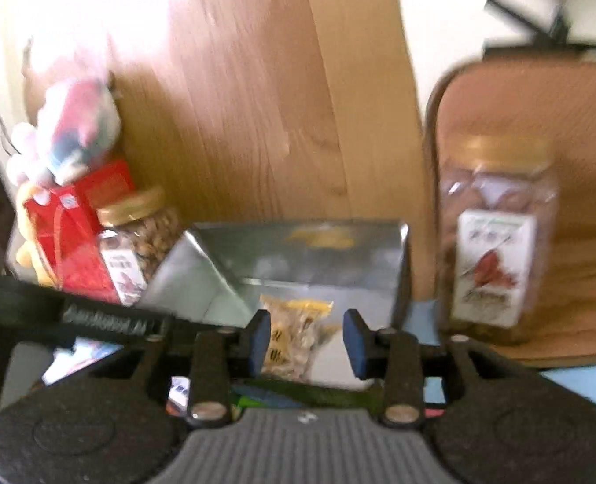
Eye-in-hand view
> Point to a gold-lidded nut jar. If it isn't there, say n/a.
x=137, y=243
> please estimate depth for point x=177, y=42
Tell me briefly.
Somewhere near 13.6 inches.
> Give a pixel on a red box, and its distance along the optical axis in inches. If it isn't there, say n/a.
x=71, y=230, 15.3 inches
